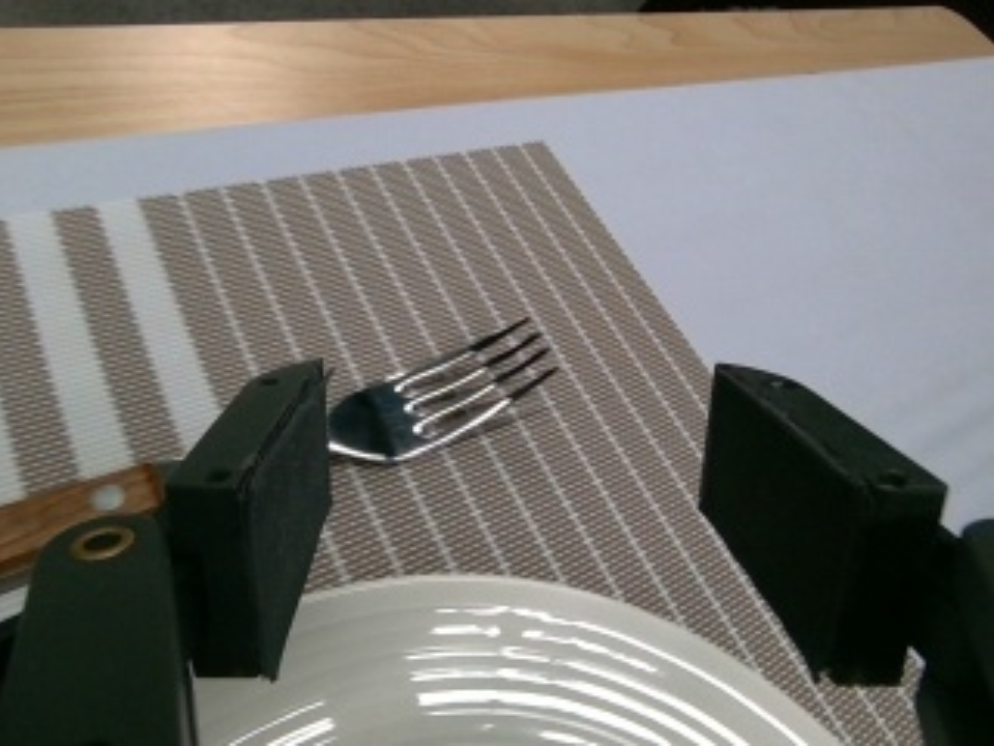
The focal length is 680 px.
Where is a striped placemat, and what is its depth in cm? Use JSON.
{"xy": [32, 346], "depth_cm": 16.6}
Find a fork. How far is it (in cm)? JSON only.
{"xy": [408, 414], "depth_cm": 18.3}
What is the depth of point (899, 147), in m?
0.353
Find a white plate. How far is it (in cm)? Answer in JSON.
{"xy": [458, 660], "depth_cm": 14.0}
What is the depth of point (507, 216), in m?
0.238
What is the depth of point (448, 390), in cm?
19.2
